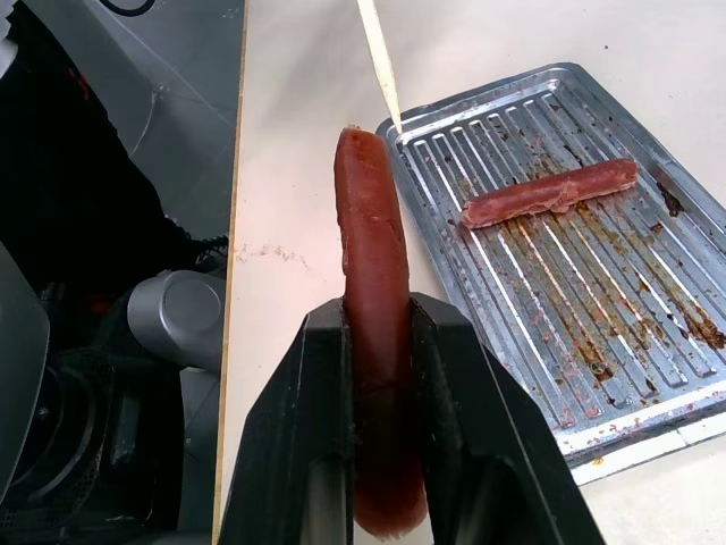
The physical width of the sausage at x=558, y=192 comes out to 0.7 inches.
The true length of the sausage at x=558, y=192, not its pixel size, is 3.6 inches.
